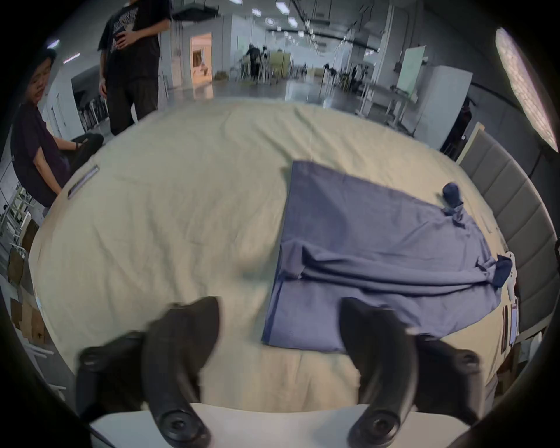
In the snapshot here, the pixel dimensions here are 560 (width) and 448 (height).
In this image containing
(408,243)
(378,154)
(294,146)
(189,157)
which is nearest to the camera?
(408,243)

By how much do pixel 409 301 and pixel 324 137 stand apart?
0.434 m

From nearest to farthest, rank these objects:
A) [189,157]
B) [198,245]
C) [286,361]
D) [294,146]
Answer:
[286,361], [198,245], [189,157], [294,146]

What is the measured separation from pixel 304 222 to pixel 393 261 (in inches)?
5.82

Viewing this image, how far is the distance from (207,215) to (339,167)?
274mm

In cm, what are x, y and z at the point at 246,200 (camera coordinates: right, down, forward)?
(-5.0, -3.7, 24.7)

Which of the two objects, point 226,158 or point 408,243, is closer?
point 408,243

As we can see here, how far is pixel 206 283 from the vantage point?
171mm

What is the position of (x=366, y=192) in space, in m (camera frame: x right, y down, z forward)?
(0.164, -0.060, 0.285)

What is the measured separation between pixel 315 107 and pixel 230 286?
80.1 cm

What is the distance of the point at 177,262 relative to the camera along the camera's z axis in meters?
0.180

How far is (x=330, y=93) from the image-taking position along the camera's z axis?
357.8 cm

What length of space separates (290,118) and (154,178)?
453 mm

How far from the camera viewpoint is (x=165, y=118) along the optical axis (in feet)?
1.654

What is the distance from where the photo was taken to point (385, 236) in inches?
9.01

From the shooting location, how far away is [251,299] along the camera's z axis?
167 millimetres

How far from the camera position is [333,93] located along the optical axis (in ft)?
12.166

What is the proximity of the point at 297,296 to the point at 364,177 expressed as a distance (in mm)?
282

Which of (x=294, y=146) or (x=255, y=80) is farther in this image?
(x=255, y=80)

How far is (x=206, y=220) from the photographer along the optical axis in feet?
0.724

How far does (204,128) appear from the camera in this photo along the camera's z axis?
16.05 inches

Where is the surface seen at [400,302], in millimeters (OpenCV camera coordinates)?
(155, 101, 163)
